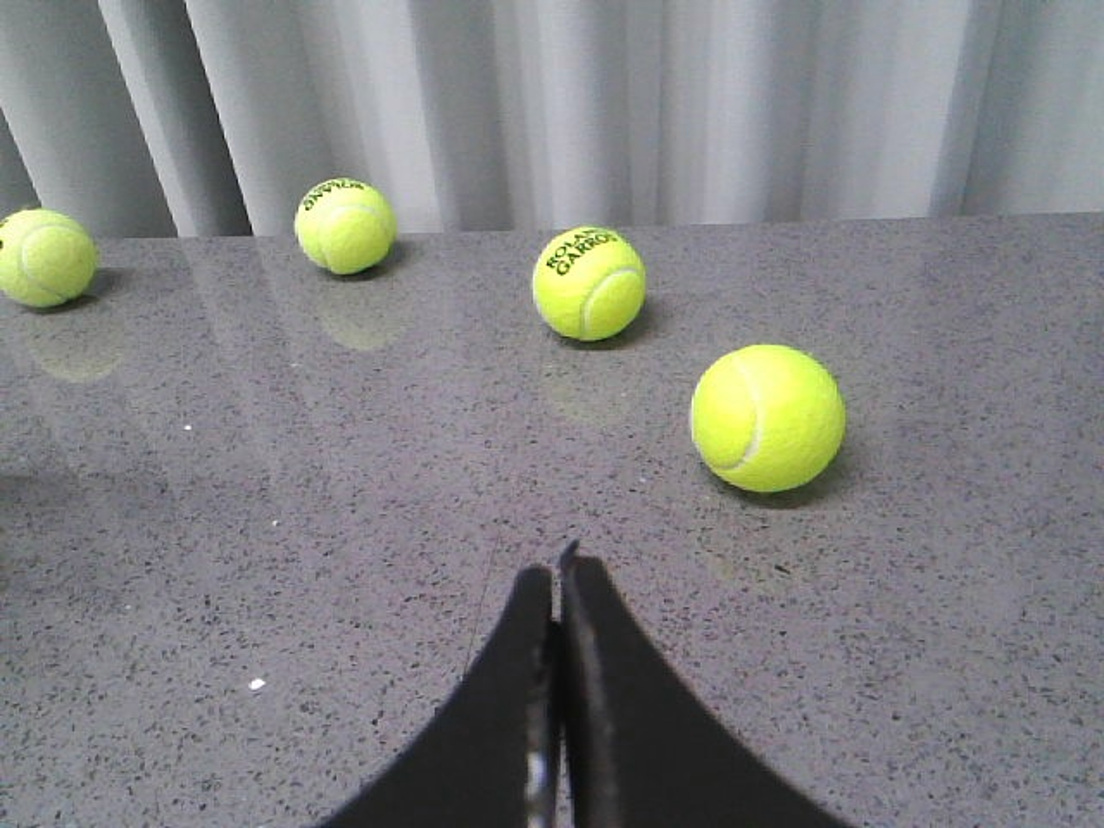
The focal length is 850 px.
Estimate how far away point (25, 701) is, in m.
0.33
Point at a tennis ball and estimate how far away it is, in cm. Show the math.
Location: (768, 414)
Edges: (690, 419), (844, 419)
Span in pixels = 844 - 690 = 154 px
Actual span ≈ 6.5 cm
Distance = focal length · actual span / span in pixels = 850 · 6.5 / 154 = 35.9 cm
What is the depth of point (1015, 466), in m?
0.39
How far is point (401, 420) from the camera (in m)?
0.46
